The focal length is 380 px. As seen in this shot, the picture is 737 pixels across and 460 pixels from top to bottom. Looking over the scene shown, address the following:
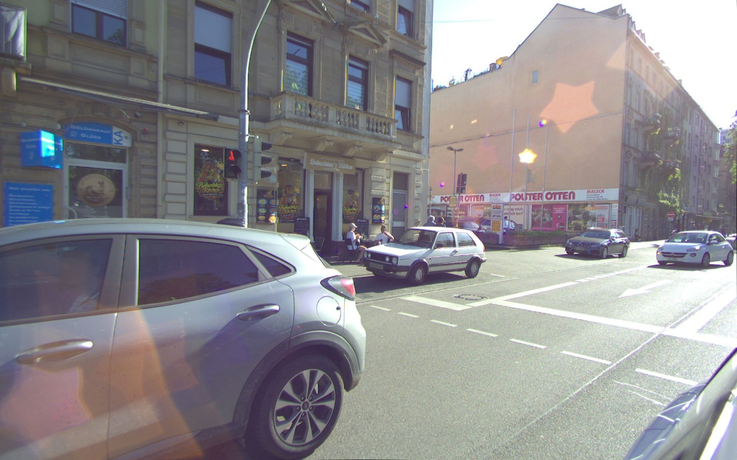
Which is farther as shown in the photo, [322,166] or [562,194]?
[562,194]

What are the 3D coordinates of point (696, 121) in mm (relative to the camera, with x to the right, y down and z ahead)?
(45033, -13618, 51610)

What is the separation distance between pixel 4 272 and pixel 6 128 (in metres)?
8.34

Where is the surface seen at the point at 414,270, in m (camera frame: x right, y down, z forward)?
(1.27, 1.06, 9.47)

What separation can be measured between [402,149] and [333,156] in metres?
3.51

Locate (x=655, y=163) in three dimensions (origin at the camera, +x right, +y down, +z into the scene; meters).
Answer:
(29.94, -6.08, 39.02)

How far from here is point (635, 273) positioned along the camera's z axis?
1279 cm

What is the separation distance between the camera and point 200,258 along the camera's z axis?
2405mm

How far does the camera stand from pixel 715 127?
6044 centimetres

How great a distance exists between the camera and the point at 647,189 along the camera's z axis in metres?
37.4

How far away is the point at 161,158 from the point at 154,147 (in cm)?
28

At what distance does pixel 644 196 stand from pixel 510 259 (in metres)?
29.5

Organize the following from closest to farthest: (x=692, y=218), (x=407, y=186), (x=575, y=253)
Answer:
1. (x=407, y=186)
2. (x=575, y=253)
3. (x=692, y=218)

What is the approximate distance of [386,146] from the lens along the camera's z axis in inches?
527

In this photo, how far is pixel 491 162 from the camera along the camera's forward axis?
44.2 metres

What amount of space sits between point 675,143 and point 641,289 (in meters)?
46.9

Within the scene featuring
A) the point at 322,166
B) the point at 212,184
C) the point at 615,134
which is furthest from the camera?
the point at 615,134

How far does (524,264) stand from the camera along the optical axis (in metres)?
14.7

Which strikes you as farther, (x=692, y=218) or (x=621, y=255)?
(x=692, y=218)

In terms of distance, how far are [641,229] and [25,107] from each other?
44864 millimetres

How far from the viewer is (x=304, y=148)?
1203 centimetres

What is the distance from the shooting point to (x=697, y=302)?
7.93 metres

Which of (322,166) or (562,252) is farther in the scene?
(562,252)
